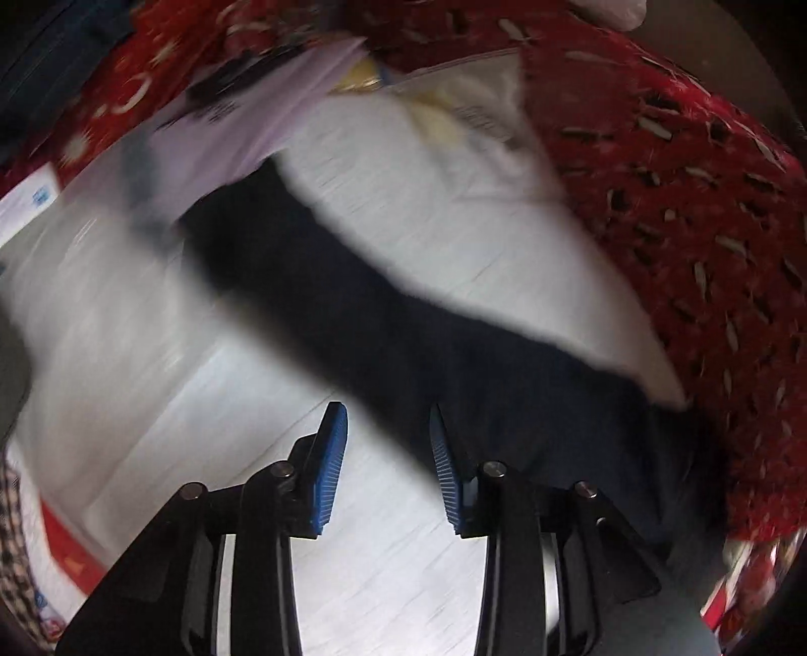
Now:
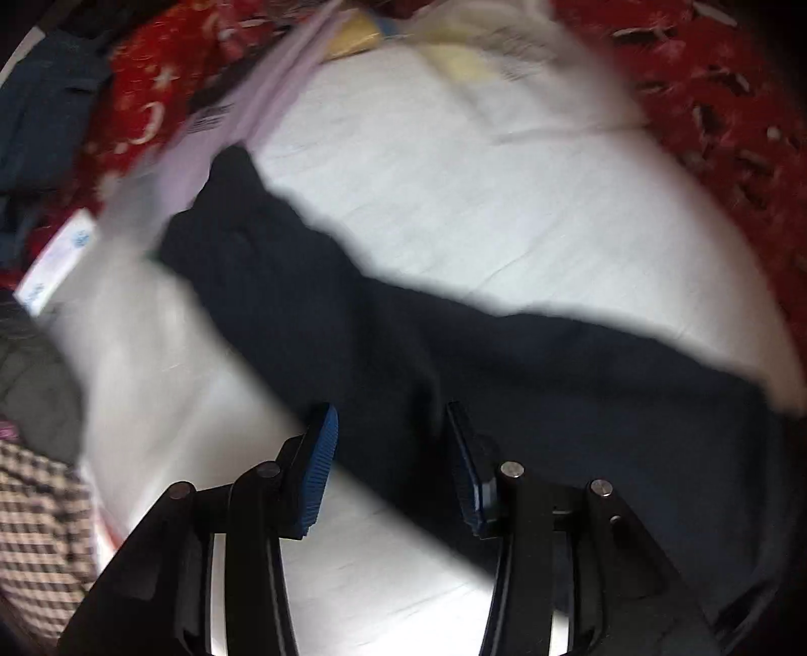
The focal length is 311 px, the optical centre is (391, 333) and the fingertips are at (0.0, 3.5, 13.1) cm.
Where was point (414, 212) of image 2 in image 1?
[396, 240]
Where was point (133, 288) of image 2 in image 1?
[113, 257]
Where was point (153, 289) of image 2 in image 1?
[140, 262]
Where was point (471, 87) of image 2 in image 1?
[444, 150]
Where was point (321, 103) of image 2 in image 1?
[323, 132]
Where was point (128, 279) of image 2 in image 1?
[107, 247]
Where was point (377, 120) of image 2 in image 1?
[369, 161]
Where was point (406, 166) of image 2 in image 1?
[390, 205]
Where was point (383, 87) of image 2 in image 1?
[375, 132]
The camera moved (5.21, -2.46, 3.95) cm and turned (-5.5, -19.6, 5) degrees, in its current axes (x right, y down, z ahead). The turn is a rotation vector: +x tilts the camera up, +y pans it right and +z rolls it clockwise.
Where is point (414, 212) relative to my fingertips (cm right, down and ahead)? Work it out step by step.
Match in image 1: (396, 240)
Lens distortion: small
Without the rotation = (396, 240) rotated by (5.5, 19.6, -5) degrees = (499, 194)
Disparity in x = 499 - 414 = 85 px
Pixels from centre = 499 - 391 = 108 px
Depth = (focal length * move right - pixels from centre * move ahead) / disparity = (311 * 5.21 - 108 * 3.95) / 85 = (1620.31 - 426.6) / 85 = 1193.71 / 85 = 14.0 cm
Right of the camera ~ 1.1 cm
Down from the camera ~ -5.8 cm
From the fingertips = (right, down, depth) - fingertips = (1.1, -5.8, 14.0) - (0.0, 3.5, 13.1) = (1.1, -9.3, 0.9) cm
Between the fingers? no
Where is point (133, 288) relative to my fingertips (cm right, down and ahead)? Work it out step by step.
Match in image 1: (113, 257)
Lens distortion: significant, but it mostly cancels in the depth
Without the rotation = (113, 257) rotated by (5.5, 19.6, -5) degrees = (255, 259)
Disparity in x = 255 - 133 = 122 px
Pixels from centre = 255 - 391 = -136 px
Depth = (focal length * move right - pixels from centre * move ahead) / disparity = (311 * 5.21 - (-136) * 3.95) / 122 = (1620.31 - (-537.2)) / 122 = 2157.51 / 122 = 17.7 cm
Right of the camera ~ -20.0 cm
Down from the camera ~ -3.5 cm
From the fingertips = (right, down, depth) - fingertips = (-20.0, -3.5, 17.7) - (0.0, 3.5, 13.1) = (-20.0, -7.0, 4.6) cm
Between the fingers? no
